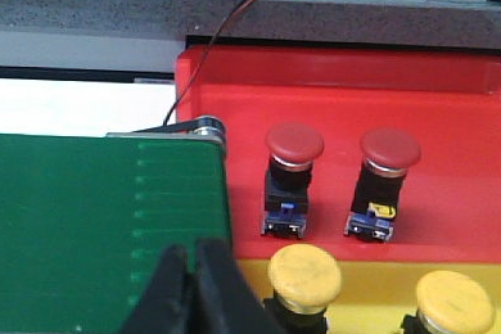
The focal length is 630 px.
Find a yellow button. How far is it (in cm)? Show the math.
Location: (303, 275)
Edges: (286, 247), (325, 305)
Apparent span = sqrt((325 - 286)**2 + (305 - 247)**2) = 70 px
Physical span ~ 3.6 cm
Distance from the camera = focal length * physical span / apparent span = 630 * 3.6 / 70 = 32.4 cm
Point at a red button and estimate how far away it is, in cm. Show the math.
Location: (292, 141)
Edges: (266, 143), (323, 143)
Apparent span = 323 - 266 = 57 px
Physical span ~ 3.6 cm
Distance from the camera = focal length * physical span / apparent span = 630 * 3.6 / 57 = 39.8 cm
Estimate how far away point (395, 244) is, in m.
0.405
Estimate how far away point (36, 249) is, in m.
0.335
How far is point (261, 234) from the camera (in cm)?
44.1
